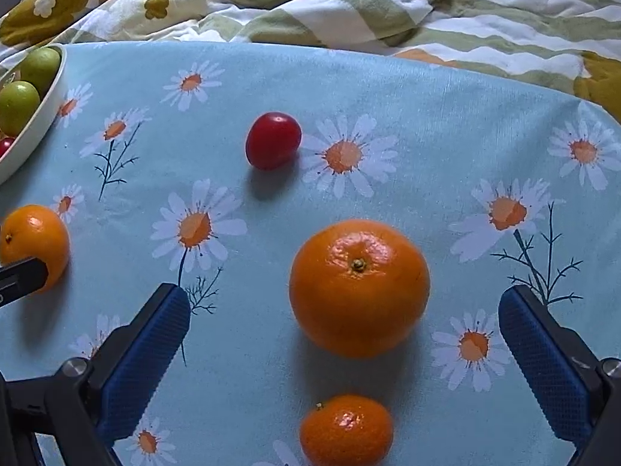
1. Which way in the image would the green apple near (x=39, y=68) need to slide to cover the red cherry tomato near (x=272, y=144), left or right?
Right.
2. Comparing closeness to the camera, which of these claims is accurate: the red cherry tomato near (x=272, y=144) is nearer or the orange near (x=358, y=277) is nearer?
The orange is nearer.
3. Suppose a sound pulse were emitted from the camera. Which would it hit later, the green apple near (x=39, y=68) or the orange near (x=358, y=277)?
The green apple.
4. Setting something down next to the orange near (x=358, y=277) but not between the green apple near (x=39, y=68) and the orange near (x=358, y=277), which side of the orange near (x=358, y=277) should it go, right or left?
Right.
